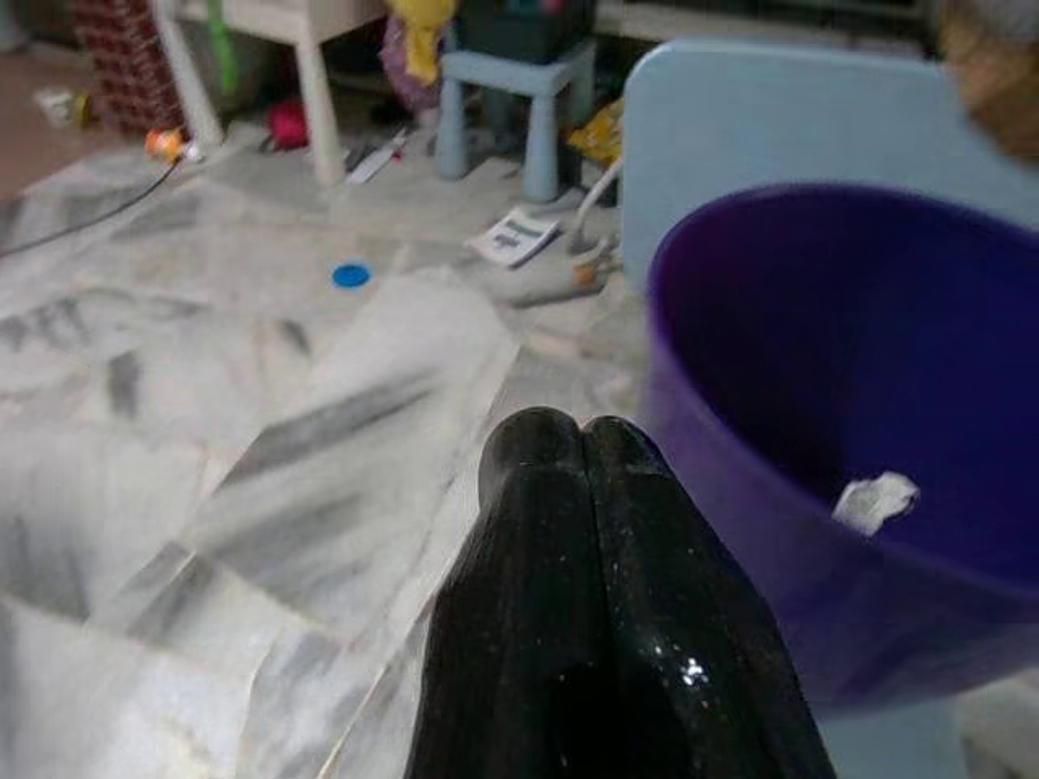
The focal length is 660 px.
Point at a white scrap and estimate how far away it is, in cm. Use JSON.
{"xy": [874, 499], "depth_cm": 39.8}
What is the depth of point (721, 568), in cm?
6.4
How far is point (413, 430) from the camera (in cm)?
103.3
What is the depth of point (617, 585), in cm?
6.1
